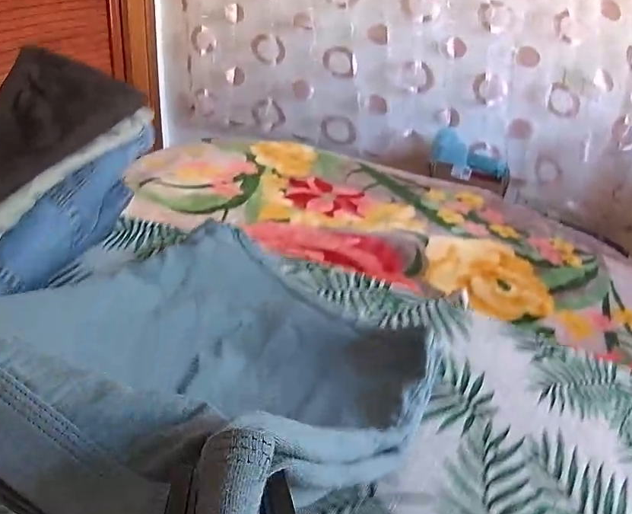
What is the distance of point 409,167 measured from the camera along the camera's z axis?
2058 millimetres

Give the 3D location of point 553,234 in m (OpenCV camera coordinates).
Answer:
(0.671, -0.098, 1.286)

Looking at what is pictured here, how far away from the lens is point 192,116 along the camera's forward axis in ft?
7.273

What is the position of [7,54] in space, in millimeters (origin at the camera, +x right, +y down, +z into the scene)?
(-586, -460, 811)

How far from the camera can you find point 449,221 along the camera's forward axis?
1209mm

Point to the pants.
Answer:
[155, 347]

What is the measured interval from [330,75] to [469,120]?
583 millimetres

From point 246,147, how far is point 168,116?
1045 mm

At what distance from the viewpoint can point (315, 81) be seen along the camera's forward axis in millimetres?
2003

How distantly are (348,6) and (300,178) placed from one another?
100.6cm

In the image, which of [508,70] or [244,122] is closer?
[508,70]

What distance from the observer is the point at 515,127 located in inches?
72.30

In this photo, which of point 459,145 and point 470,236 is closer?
point 470,236

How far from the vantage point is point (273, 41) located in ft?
6.442

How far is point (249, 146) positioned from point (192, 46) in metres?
0.977

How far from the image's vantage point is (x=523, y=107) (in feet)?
5.889

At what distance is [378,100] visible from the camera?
1969 millimetres

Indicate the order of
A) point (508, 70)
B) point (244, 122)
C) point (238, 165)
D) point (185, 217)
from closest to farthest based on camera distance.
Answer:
point (185, 217) < point (238, 165) < point (508, 70) < point (244, 122)
